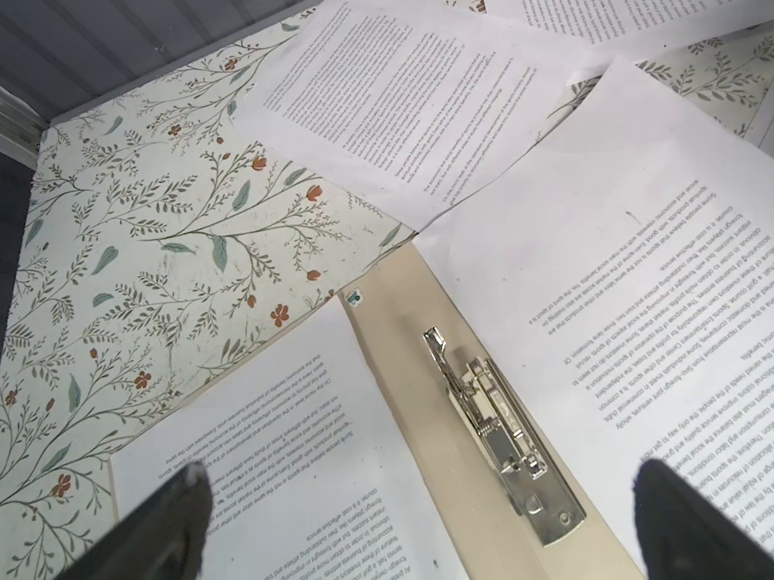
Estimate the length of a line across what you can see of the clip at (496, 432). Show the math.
Real size: about 3.3 cm
Edges: (479, 443), (525, 415)
Size in the image = sqrt((525 - 479)^2 + (443 - 415)^2) = 54 px
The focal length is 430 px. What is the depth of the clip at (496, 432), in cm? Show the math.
Distance from the camera = focal length * real size / size in the image = 430 * 3.3 / 54 = 26.3 cm
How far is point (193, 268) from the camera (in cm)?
38.8
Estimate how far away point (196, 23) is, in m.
0.523
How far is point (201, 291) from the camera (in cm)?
37.6
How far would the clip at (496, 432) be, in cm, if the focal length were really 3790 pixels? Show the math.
Distance from the camera = focal length * real size / size in the image = 3790 * 3.3 / 54 = 231.6 cm
